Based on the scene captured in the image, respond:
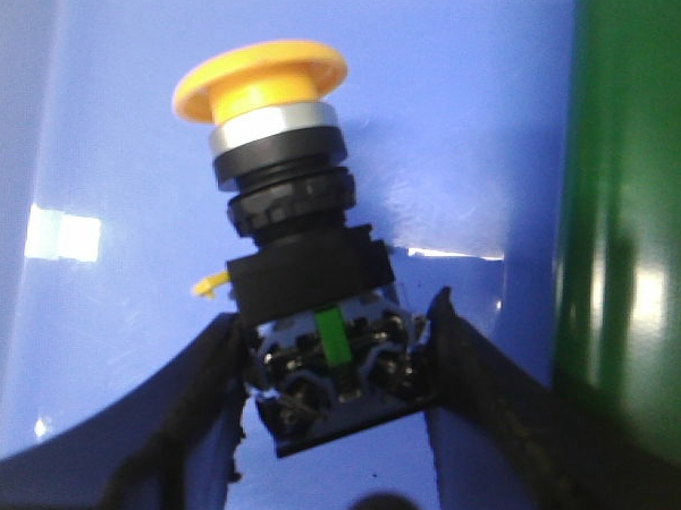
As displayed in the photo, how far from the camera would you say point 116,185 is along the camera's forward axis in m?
0.191

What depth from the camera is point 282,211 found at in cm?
10.8

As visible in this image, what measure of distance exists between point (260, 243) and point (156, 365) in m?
0.091

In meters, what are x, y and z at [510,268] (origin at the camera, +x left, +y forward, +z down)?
(-0.049, 0.161, 0.004)

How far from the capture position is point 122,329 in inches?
7.39

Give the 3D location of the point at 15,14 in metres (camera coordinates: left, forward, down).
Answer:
(0.110, 0.185, -0.081)

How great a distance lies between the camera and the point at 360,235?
11.1cm

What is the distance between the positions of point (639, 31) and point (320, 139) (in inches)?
2.37

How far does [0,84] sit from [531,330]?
0.608ft

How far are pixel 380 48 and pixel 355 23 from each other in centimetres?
1.2

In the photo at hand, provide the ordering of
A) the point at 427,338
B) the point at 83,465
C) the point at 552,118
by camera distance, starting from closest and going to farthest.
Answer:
the point at 83,465 < the point at 427,338 < the point at 552,118

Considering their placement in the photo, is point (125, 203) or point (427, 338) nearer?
point (427, 338)

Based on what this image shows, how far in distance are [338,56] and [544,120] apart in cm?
7.5

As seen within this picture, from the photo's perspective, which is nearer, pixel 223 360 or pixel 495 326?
pixel 223 360

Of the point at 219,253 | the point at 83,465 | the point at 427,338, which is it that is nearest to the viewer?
the point at 83,465

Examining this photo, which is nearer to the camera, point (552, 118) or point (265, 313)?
point (265, 313)

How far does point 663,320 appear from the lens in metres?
0.092

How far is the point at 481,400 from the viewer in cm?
8.8

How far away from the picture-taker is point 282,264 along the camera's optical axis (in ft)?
0.353

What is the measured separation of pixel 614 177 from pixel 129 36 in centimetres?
16.8

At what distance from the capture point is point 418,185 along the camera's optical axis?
6.63 inches

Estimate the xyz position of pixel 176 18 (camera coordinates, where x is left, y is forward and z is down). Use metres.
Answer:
(0.057, 0.190, -0.082)

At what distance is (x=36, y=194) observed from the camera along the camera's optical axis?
197 millimetres
